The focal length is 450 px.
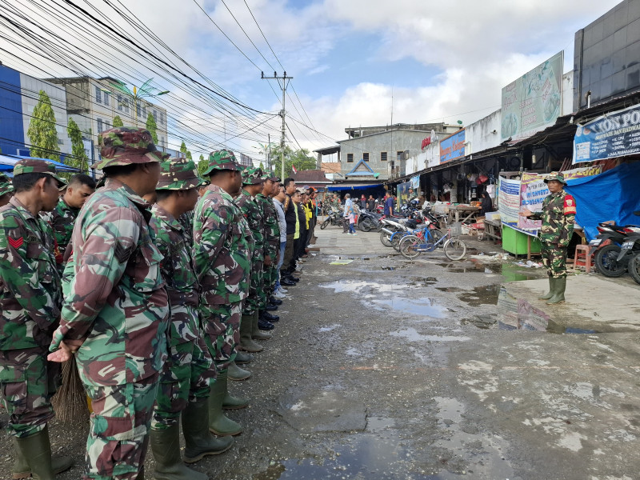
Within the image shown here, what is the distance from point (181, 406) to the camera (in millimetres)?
2473

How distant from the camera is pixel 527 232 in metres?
10.7

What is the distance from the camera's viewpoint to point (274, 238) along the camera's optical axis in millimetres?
6094

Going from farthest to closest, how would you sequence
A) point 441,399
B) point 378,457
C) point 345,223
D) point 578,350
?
point 345,223
point 578,350
point 441,399
point 378,457

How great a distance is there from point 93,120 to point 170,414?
43978 millimetres

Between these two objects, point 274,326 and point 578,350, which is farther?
point 274,326

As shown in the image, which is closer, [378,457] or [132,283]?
[132,283]

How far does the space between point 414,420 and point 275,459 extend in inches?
43.7

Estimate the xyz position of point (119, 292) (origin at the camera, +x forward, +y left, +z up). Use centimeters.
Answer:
(187, 84, -22)

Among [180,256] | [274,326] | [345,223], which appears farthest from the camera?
[345,223]

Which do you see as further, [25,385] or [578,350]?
[578,350]

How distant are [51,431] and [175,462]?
1.32 metres

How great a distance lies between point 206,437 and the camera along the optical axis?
2877 millimetres

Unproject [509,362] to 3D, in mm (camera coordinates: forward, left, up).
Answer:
(4453, -1884, -1215)

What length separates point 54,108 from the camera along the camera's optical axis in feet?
116

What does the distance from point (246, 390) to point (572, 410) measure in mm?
2636

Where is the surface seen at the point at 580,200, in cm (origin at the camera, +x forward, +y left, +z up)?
(910, -530, 81)

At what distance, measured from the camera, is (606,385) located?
388cm

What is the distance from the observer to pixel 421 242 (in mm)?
12359

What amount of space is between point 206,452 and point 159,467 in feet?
1.21

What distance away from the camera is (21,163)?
9.50ft

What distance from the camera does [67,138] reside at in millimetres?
37656

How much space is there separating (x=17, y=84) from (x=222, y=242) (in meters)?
35.5
